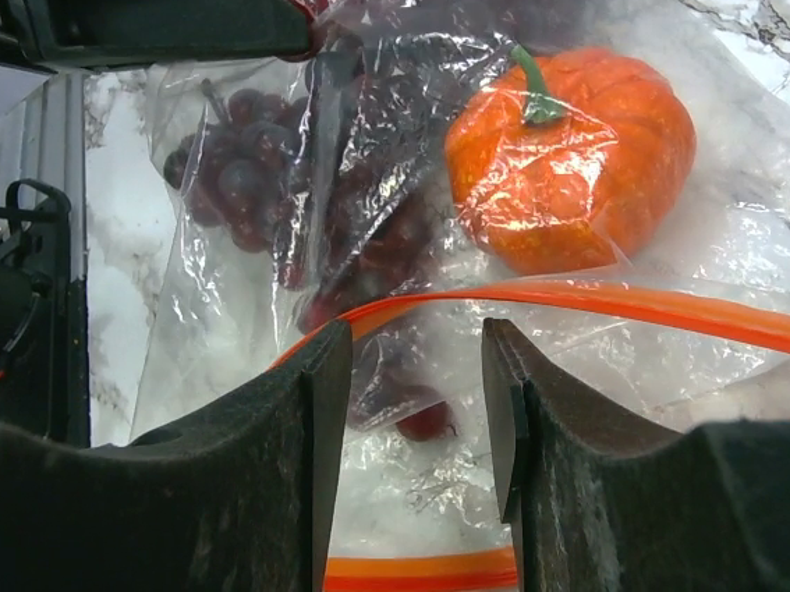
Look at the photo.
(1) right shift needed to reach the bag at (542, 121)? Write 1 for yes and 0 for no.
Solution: 1
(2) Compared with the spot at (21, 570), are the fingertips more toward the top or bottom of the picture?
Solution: top
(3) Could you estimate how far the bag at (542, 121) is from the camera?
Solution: 0.162 meters
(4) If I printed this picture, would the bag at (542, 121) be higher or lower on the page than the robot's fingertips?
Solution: higher
